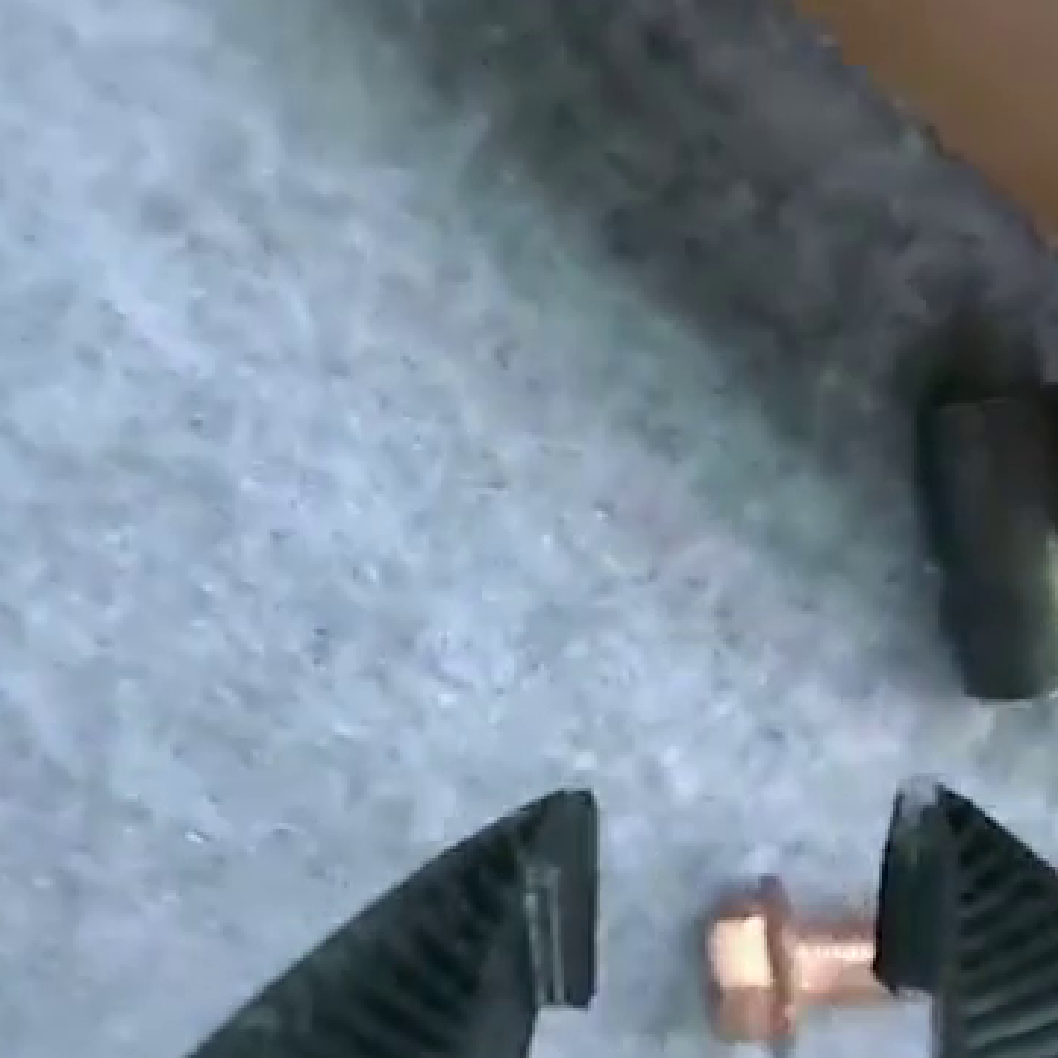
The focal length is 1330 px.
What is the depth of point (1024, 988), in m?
0.098
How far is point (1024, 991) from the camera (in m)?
0.097
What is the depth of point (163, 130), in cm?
16.1
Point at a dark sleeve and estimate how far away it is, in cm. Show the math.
Location: (1015, 539)
Edge pixels: (986, 391), (1041, 694)
Span in the image = sqrt((1041 - 986)**2 + (694 - 391)**2) = 308 px
Actual span ~ 3.5 cm
Depth = focal length * actual span / span in the image = 1330 * 3.5 / 308 = 15.1 cm
